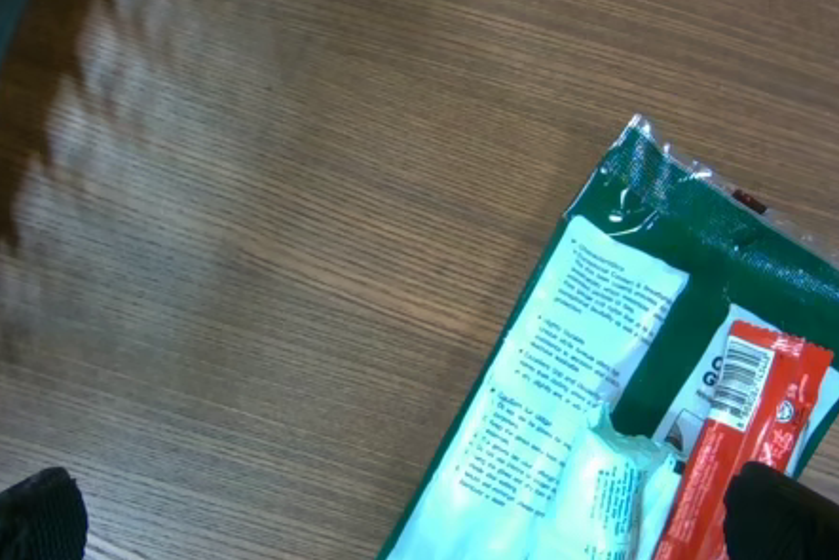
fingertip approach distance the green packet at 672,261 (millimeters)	154
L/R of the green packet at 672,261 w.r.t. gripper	right
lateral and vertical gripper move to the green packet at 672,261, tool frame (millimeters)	105 to the right, 26 down
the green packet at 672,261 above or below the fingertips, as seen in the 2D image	above
